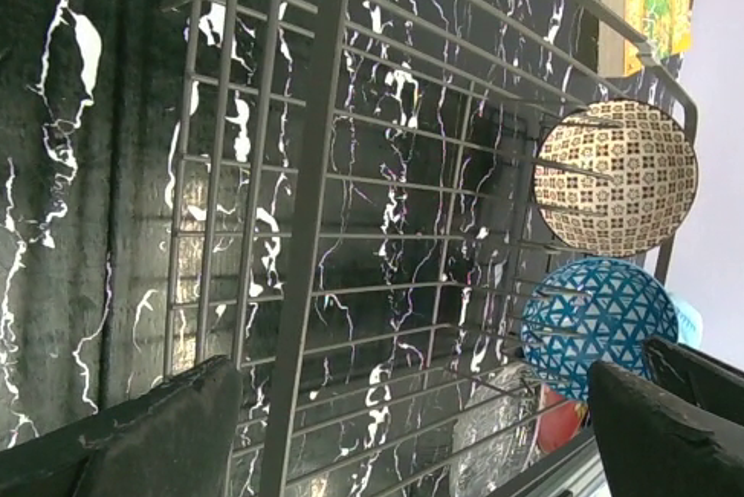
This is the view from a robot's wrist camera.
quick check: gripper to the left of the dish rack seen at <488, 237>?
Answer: yep
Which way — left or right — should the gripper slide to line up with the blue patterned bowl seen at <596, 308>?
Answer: right
